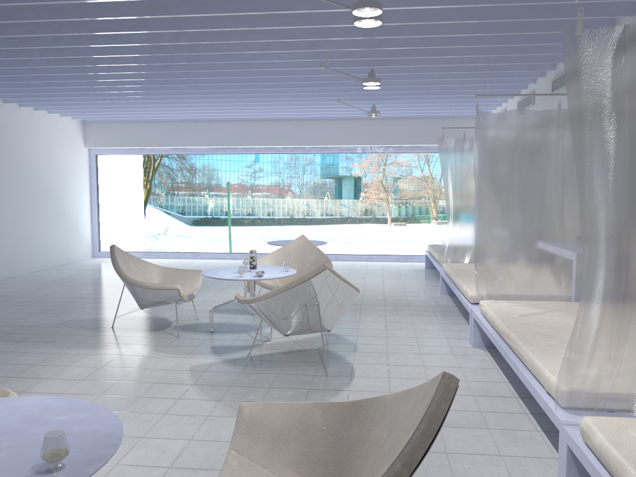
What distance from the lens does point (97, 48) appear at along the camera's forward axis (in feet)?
16.4

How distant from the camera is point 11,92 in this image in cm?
696

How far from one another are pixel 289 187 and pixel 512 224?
24.2 ft

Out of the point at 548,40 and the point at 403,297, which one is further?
the point at 403,297

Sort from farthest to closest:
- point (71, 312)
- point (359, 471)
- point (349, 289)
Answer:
point (71, 312) → point (349, 289) → point (359, 471)

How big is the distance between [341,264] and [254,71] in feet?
13.6

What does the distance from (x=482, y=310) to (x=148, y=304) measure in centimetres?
274

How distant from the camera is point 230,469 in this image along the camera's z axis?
1.80 metres

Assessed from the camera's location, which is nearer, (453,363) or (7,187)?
(453,363)

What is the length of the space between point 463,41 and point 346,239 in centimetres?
687

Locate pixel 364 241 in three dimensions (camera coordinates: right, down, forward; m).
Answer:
(0.96, 0.06, 11.25)

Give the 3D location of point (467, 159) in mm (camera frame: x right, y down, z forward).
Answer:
(1757, -927, 6451)

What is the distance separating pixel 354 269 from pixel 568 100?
667cm

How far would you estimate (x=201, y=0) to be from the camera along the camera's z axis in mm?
3811

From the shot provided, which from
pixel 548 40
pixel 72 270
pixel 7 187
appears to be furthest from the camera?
pixel 72 270

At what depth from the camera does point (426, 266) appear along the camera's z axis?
344 inches

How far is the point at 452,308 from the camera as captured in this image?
5784 mm

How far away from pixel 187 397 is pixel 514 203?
2.81 m

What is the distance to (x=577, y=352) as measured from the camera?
2.22 metres

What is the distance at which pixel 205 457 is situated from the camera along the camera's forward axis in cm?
256

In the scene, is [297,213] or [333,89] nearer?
[333,89]

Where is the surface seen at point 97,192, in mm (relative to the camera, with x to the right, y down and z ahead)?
(-4036, -837, 10097)

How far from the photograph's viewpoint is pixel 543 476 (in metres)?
2.39
